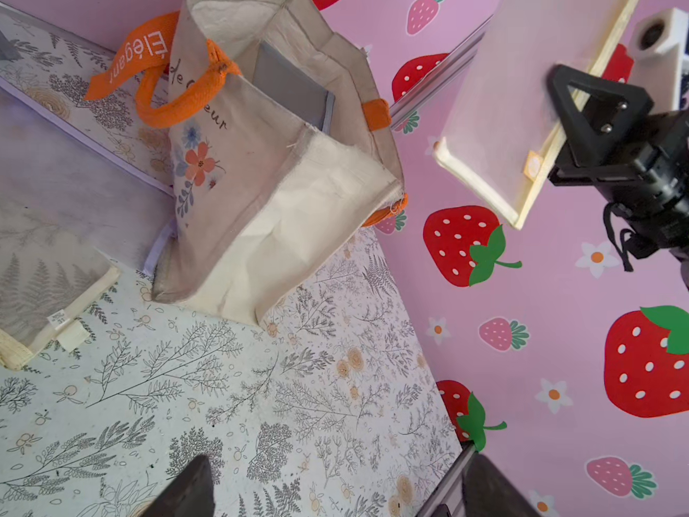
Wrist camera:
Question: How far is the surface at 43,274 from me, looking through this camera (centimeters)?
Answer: About 31.7 cm.

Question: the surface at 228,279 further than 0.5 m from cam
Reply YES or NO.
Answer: NO.

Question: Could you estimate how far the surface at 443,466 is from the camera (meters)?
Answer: About 0.632 m.

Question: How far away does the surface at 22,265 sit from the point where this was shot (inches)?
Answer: About 12.2 in.

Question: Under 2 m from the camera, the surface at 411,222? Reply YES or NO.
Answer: YES.

